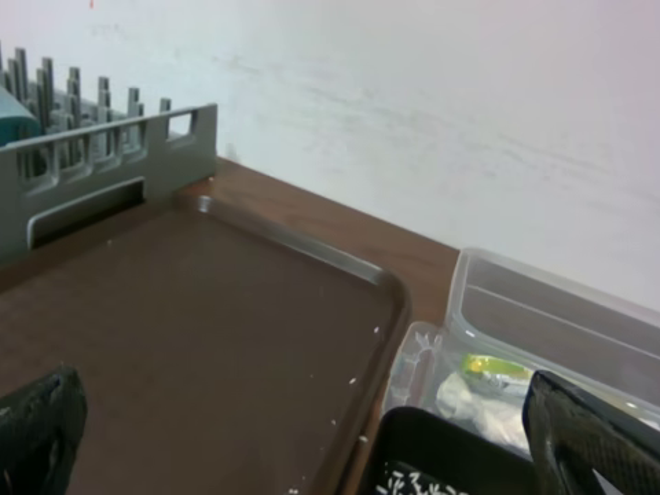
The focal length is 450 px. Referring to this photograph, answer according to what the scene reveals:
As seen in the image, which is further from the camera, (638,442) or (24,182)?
(24,182)

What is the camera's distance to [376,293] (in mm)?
459

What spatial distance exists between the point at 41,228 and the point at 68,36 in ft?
1.71

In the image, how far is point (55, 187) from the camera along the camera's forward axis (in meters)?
0.38

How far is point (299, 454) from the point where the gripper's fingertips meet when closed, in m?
0.21

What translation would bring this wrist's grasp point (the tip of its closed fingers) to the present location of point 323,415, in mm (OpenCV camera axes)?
(2, 83, 217)

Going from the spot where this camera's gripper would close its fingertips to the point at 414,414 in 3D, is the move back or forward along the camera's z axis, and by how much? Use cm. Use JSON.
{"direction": "forward", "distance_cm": 19.1}

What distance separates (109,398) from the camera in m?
0.28

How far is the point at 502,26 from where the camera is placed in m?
0.50

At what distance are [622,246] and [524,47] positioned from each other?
25.3cm

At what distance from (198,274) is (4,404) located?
1.140ft

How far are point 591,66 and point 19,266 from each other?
23.00 inches

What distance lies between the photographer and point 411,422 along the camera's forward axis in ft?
0.94

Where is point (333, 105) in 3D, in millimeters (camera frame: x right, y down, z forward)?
(3, -191, 600)

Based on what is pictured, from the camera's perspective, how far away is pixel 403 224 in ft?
2.05

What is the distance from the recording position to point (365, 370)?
0.36 metres

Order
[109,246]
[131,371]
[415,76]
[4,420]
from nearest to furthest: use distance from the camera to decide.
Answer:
1. [4,420]
2. [131,371]
3. [109,246]
4. [415,76]

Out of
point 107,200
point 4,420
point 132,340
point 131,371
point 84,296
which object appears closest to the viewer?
point 4,420

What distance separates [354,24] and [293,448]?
1.613ft

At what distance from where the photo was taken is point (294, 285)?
0.44 metres

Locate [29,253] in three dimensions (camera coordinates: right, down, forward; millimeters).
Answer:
(-254, 5, 358)

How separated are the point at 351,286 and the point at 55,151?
0.988 feet

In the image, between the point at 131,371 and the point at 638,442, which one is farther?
the point at 131,371

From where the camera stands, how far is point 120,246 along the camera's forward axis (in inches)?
16.40

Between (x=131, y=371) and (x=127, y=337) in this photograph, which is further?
(x=127, y=337)

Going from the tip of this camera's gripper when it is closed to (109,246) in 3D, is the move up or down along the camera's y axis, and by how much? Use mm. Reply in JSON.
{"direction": "up", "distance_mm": 35}

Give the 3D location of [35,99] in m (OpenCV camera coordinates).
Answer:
(-0.430, -0.215, 0.615)
